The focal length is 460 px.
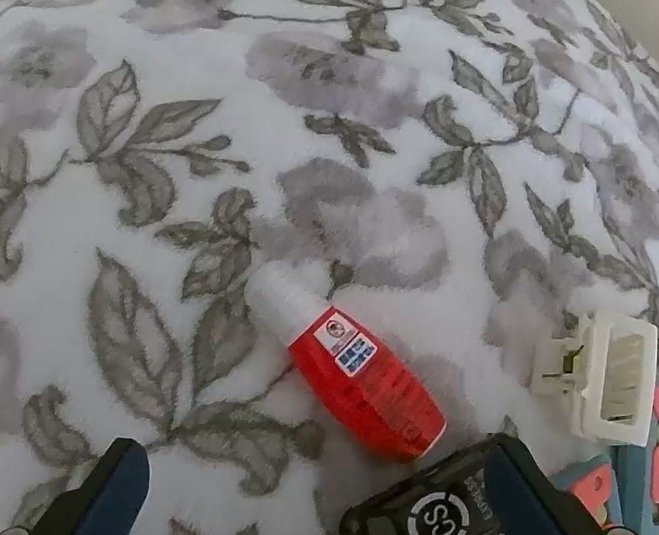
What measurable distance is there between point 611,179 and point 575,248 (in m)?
0.062

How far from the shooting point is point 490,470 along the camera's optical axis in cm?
10.3

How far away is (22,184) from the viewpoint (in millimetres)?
143

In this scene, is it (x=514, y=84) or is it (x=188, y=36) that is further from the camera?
(x=514, y=84)

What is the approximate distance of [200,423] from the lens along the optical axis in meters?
0.134

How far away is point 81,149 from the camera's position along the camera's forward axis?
0.501ft

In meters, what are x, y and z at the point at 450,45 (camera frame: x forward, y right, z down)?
(0.219, 0.064, -0.119)

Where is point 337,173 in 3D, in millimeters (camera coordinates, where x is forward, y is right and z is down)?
(175, 3, -36)

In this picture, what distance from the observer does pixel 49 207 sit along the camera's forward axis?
0.469ft

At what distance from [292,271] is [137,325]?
5.5 cm

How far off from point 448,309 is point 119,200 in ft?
0.413

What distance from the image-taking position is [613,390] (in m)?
0.151

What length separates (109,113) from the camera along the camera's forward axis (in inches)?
6.30

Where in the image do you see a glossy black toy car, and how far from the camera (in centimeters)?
(420, 528), 11.1 centimeters

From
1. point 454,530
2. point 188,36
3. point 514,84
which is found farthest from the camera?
point 514,84

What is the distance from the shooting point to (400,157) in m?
0.185

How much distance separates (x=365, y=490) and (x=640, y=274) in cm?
18.0

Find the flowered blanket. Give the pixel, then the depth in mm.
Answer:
(30,119), 151 mm

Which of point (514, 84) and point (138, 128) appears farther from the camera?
point (514, 84)
